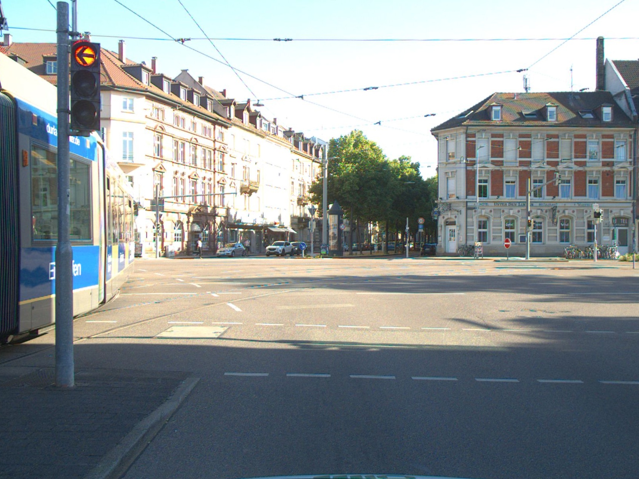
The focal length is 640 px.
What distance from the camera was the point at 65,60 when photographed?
6.13 metres

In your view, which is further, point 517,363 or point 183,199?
point 183,199

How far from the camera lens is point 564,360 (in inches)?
321

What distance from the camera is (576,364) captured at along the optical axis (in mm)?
7842

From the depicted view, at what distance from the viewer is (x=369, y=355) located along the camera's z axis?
8207 mm

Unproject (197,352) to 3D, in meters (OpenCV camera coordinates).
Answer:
(-1.53, 1.35, 8.13)

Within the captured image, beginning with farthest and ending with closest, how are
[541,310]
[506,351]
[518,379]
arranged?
[541,310], [506,351], [518,379]

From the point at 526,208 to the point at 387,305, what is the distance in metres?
42.0

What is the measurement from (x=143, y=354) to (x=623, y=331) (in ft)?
25.6

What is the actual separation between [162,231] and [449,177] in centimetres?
2788

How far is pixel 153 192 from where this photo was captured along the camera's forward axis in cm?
6077

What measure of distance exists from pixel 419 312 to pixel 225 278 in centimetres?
1088

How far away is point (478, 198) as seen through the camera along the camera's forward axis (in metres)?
57.7

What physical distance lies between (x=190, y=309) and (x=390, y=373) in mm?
6375

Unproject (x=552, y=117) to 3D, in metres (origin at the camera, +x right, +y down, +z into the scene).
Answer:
(21.38, -10.64, 58.70)

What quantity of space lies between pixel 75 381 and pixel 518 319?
8.31 m

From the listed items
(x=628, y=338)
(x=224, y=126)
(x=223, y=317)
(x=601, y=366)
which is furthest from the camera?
(x=224, y=126)

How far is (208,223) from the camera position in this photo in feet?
238

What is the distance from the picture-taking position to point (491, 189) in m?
57.6

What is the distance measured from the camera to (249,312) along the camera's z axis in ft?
40.3

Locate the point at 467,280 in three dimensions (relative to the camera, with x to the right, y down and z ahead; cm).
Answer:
(492, 131, 2143)

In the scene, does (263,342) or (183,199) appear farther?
(183,199)

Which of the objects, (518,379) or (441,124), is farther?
(441,124)
